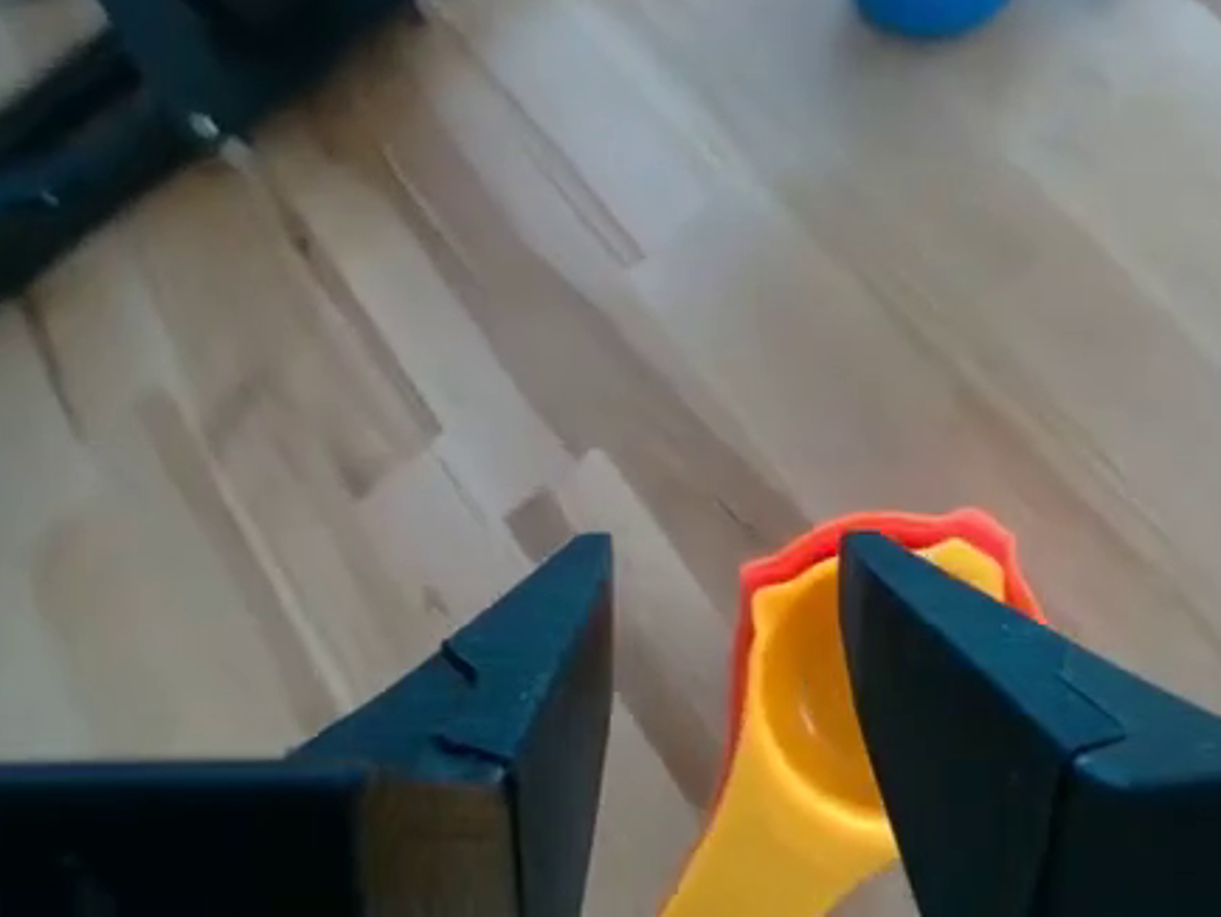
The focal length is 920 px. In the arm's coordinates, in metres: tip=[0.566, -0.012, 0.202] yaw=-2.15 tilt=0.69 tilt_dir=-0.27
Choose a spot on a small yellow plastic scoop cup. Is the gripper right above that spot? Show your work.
Small yellow plastic scoop cup: at (797, 842)
Where the gripper would land: (835, 645)
Offset right in the picture ≈ -0.009 m
Offset up in the picture ≈ -0.052 m
Picture right, in the arm's axes = (cos(yaw), sin(yaw)) = (cos(-2.15), sin(-2.15)) = (-0.547, -0.837)
Picture up, in the arm's axes = (-sin(yaw), cos(yaw)) = (0.837, -0.547)
Move = offset right × picture right + offset up × picture up = -0.009 × (-0.547, -0.837) + (-0.052) × (0.837, -0.547) = (-0.039, 0.036) m
Goal = tip + move = (0.566, -0.012) + (-0.039, 0.036) = (0.527, 0.024) m
Distance to move = √((-0.039)² + 0.036²) = 0.053 m
Lined up (within 0.02 m)? 0.053 ≥ 0.02, so no
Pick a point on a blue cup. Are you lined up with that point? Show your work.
Blue cup: at (943, 1)
Where the gripper would land: (835, 645)
Offset right in the picture ≈ 0.051 m
Offset up in the picture ≈ 0.214 m
Picture right, in the arm's axes = (cos(yaw), sin(yaw)) = (cos(-2.15), sin(-2.15)) = (-0.547, -0.837)
Picture up, in the arm's axes = (-sin(yaw), cos(yaw)) = (0.837, -0.547)
Move = offset right × picture right + offset up × picture up = 0.051 × (-0.547, -0.837) + 0.214 × (0.837, -0.547) = (0.151, -0.160) m
Goal = tip + move = (0.566, -0.012) + (0.151, -0.160) = (0.717, -0.172) m
Distance to move = √(0.151² + (-0.160)²) = 0.220 m
Lined up (within 0.02 m)? 0.220 ≥ 0.02, so no
